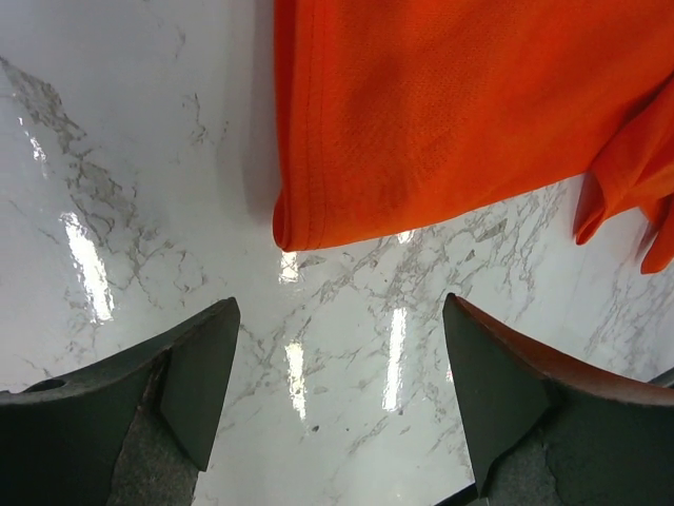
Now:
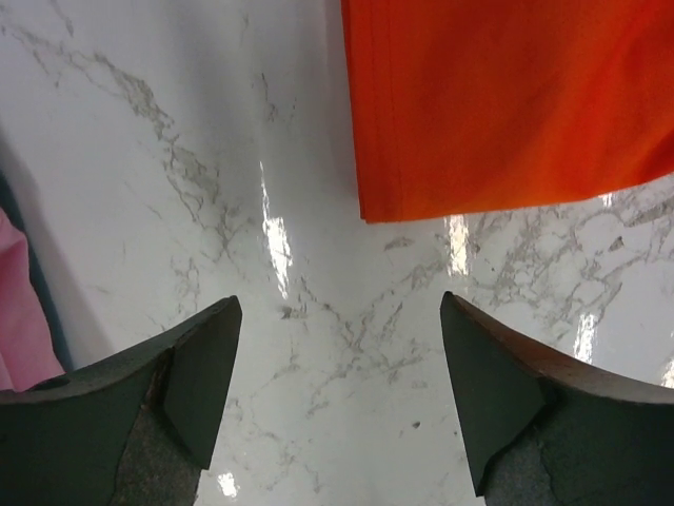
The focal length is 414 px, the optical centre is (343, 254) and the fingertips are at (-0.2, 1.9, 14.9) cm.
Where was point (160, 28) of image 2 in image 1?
[79, 29]
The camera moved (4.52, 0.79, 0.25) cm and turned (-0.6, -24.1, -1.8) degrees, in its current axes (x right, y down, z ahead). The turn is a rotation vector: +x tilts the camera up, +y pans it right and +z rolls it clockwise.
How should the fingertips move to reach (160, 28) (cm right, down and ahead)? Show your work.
Match in image 1: (79, 29)
Lens distortion: small
With the camera's turn undone = (79, 29) rotated by (0.6, 24.1, 1.8) degrees = (287, 52)
Disparity in x = 287 - 160 = 127 px
Pixels from centre = 287 - 343 = -56 px
Depth = (focal length * move right - pixels from centre * move ahead) / disparity = (414 * 4.52 - (-56) * 0.25) / 127 = (1871.28 - (-14)) / 127 = 1885.28 / 127 = 14.8 cm
Right of the camera = (x - centre x) * depth / focal length = (160 - 343) * 14.8 / 414 = -6.5 cm
Down from the camera = (y - centre y) * depth / focal length = (28 - 254) * 14.8 / 414 = -8.1 cm
Offset = (right, down, depth) - fingertips = (-6.5, -8.1, 14.8) - (-0.2, 1.9, 14.9) = (-6.3, -10.0, -0.1) cm
If I closed now, would that point be between the fingertips? no
